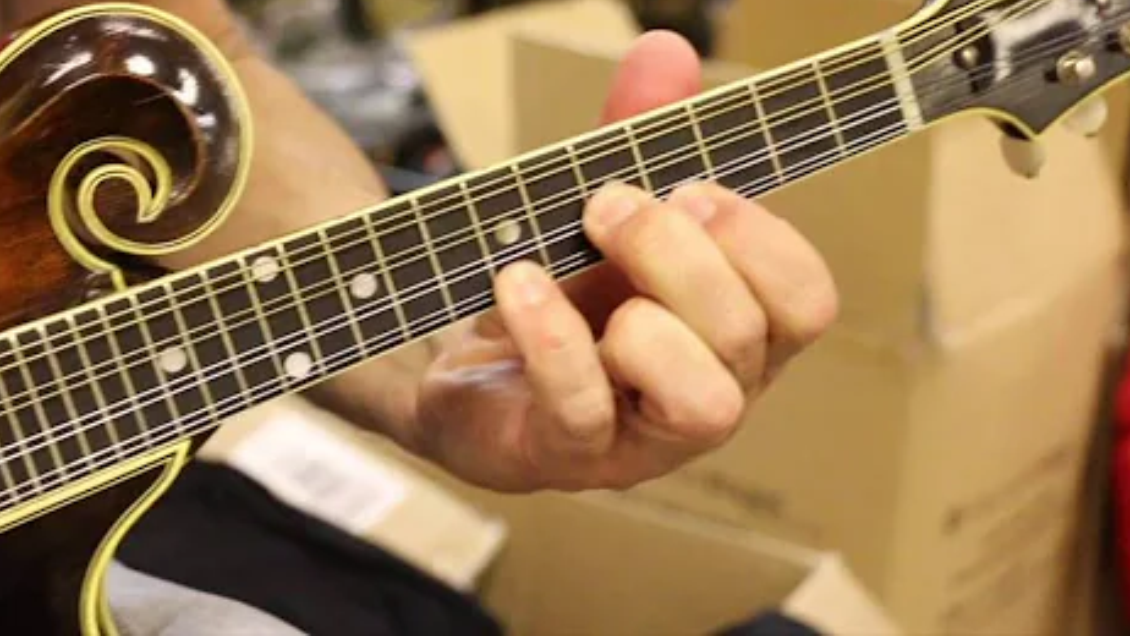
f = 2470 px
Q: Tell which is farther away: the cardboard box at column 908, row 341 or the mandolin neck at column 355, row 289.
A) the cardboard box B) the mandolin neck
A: A) the cardboard box
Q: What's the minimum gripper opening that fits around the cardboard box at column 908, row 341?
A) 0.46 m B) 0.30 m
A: B) 0.30 m
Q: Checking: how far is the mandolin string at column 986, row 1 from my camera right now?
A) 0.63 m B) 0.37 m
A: A) 0.63 m
